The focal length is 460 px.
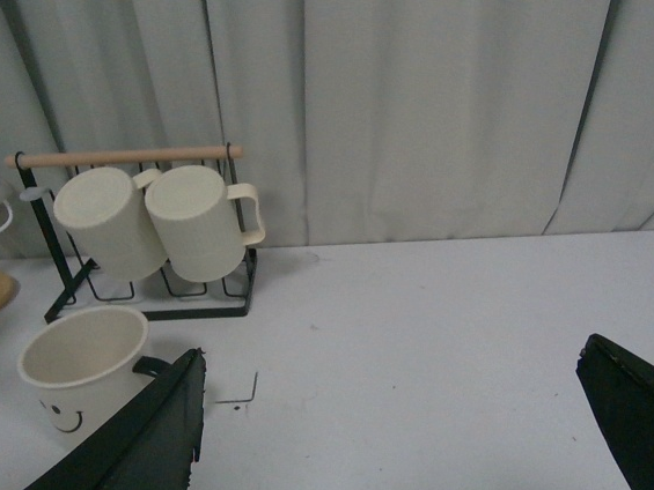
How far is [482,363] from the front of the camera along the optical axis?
1.452 ft

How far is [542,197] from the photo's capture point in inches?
23.58

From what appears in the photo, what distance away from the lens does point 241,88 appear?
1.652 ft

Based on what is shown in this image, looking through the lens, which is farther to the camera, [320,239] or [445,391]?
[320,239]

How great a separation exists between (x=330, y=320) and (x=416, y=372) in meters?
0.113

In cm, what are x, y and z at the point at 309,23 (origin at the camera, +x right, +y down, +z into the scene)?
(-1.7, -22.3, 46.4)

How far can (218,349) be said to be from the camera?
1.550 ft

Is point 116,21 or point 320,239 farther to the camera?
point 320,239

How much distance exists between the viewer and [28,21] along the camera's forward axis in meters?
0.477

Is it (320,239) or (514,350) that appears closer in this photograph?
(514,350)

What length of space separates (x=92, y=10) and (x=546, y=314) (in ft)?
1.869

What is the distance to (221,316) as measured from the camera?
20.31 inches

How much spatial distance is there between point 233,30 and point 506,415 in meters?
0.449

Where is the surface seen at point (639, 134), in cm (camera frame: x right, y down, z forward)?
(37.6, -13.3, 54.3)

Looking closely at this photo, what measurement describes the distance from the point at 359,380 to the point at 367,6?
0.368m

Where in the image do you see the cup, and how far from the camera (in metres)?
(82, 365), 0.395 metres

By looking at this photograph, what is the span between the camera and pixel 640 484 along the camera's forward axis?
8.2 cm

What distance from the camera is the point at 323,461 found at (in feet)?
1.181
